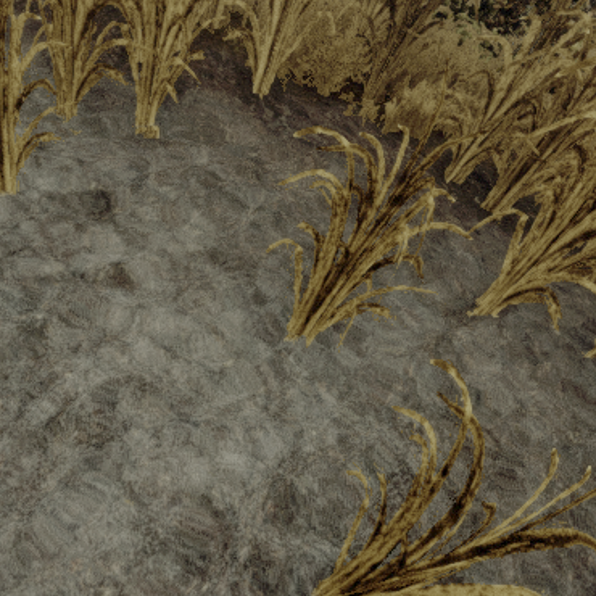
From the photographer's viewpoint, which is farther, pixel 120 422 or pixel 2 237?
pixel 2 237

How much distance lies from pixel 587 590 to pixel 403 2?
147 inches

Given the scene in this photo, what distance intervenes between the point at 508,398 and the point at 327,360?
3.19ft

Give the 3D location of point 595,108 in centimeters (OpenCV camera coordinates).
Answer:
(179, -118, 328)

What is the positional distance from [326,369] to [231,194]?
1.23 metres

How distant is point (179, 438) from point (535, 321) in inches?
90.3

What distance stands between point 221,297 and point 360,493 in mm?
1067

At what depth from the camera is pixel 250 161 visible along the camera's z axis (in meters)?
3.39

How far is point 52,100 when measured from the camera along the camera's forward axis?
3.09 m

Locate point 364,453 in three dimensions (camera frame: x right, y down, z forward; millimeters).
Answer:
(268, 649, 2442)

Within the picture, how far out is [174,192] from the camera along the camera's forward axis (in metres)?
2.98

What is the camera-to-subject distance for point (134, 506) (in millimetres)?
1965

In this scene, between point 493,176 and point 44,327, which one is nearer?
point 44,327

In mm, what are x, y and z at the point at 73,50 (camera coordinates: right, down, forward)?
(-1295, -1425, 2649)

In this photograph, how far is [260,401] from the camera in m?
2.39

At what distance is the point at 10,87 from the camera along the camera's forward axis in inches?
77.9

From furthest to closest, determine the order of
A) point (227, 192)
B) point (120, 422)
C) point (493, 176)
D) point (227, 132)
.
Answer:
point (493, 176), point (227, 132), point (227, 192), point (120, 422)

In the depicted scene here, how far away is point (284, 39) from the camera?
11.9 ft

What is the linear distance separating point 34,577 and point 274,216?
2.12 metres

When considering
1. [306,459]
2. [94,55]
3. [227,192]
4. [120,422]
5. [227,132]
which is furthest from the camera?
[227,132]

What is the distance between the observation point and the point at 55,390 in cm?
208

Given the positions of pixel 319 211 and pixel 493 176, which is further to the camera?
pixel 493 176

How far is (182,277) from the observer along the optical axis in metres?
2.63
